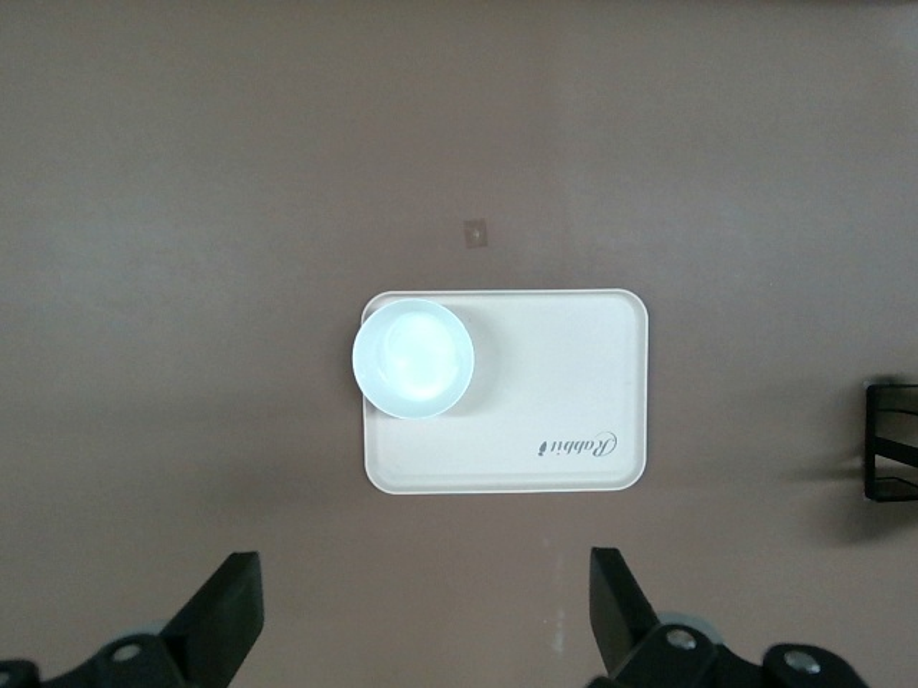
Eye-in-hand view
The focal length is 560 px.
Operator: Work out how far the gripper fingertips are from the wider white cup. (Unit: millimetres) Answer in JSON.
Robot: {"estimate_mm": 423}
